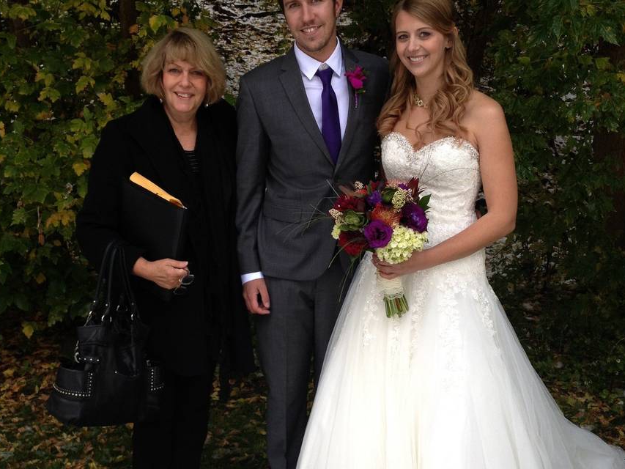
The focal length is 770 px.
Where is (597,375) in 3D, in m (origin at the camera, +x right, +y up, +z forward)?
(2.03, -1.00, 5.46)

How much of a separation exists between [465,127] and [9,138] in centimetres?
289

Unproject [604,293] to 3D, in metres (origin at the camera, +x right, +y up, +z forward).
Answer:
(2.20, -0.45, 5.80)

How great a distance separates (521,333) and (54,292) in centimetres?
359

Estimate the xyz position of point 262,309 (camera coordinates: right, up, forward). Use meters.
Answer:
(-0.22, -0.34, 3.47)

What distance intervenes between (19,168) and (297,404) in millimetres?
2309

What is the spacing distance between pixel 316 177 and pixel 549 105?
1.54 m

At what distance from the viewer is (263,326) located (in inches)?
139

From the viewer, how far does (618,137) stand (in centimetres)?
572

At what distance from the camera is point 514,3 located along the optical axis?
4.34 m

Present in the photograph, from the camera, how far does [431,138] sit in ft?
10.4

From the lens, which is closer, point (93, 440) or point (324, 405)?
point (324, 405)

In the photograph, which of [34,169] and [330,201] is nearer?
[330,201]

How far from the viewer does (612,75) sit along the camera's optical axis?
3.85 m

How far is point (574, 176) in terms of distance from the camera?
4875mm

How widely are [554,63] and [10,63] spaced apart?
3209 mm

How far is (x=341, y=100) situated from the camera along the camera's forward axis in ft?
11.2

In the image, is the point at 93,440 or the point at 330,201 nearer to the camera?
the point at 330,201

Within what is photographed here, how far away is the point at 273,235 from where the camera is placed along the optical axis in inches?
134

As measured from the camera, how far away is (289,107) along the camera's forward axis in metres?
3.32

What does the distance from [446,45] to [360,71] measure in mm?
382

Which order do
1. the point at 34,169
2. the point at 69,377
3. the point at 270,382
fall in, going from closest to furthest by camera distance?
the point at 69,377, the point at 270,382, the point at 34,169

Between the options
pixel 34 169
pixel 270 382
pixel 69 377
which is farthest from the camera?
pixel 34 169
